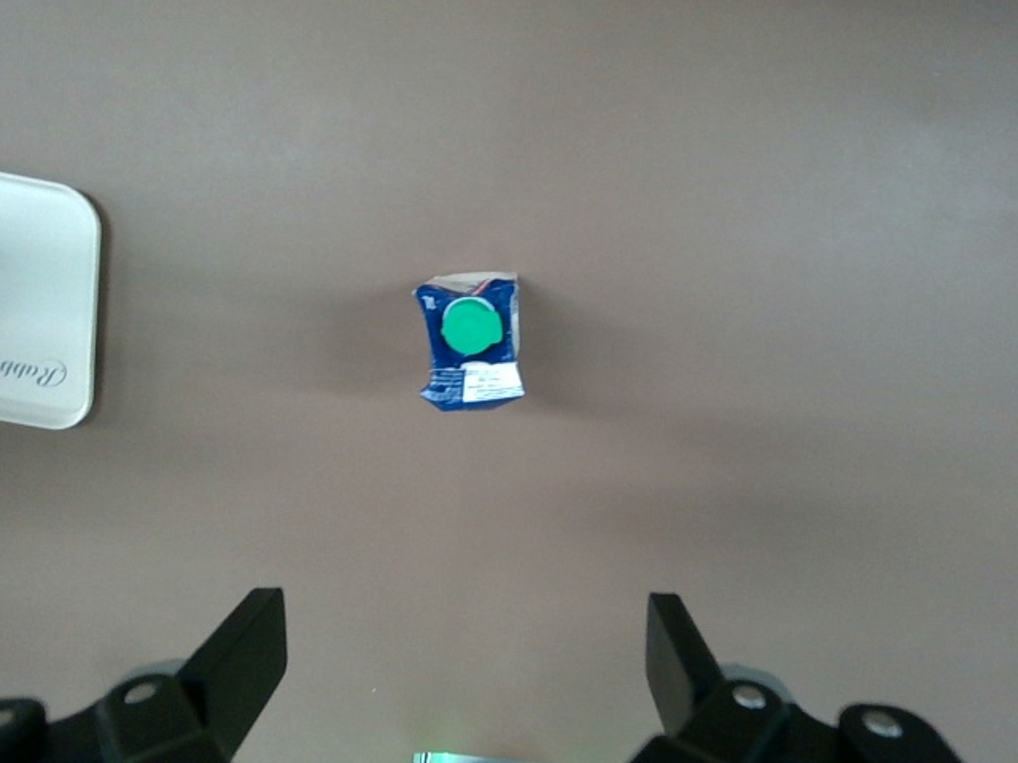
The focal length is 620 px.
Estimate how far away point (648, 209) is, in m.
0.54
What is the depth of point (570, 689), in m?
0.64
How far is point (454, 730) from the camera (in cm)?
64.5
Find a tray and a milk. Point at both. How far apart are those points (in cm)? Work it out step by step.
Tray: pixel (40, 326), depth: about 55.1 cm
Milk: pixel (470, 340), depth: about 36.1 cm
Difference in the image plane: about 40.3 cm
Depth difference = 55.1 - 36.1 = 19.0 cm
Distance = sqrt(difference in the image plane^2 + depth difference^2) = sqrt(40.3^2 + 19.0^2) = 44.6 cm
